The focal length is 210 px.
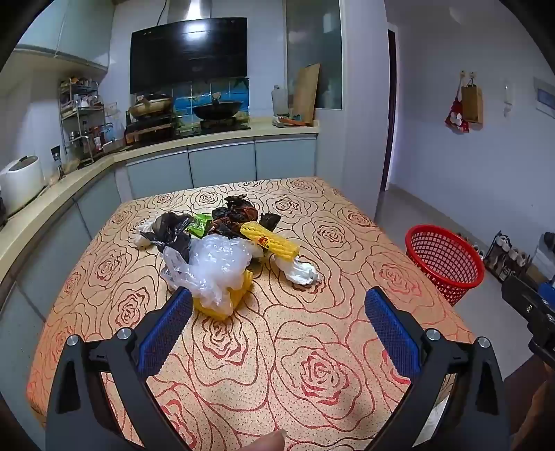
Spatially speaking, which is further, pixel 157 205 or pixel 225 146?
pixel 225 146

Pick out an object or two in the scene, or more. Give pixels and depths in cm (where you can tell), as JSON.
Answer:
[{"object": "rose-patterned table", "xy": [312, 347], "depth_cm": 20.9}, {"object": "clear plastic bag", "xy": [215, 267]}]

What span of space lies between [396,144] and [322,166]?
5.137ft

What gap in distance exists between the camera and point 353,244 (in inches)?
14.50

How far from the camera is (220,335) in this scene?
0.222 m

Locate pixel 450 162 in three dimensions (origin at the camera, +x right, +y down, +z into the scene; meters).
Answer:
(1.677, -0.660, 1.488)

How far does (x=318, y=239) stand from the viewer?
0.385m

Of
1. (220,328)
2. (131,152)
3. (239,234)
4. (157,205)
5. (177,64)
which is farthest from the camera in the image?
(177,64)

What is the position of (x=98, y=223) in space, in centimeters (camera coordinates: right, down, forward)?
(-77.3, -3.2, 68.4)

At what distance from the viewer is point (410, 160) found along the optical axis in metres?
1.986

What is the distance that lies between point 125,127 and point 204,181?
0.881 metres

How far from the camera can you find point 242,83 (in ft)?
4.398

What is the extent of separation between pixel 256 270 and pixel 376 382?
227 mm

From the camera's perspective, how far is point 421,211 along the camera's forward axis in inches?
75.40

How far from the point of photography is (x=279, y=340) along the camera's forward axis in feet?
0.717

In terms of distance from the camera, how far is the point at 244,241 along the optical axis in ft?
0.891

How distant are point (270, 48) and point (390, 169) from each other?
1.932m

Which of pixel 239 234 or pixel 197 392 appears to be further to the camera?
pixel 239 234
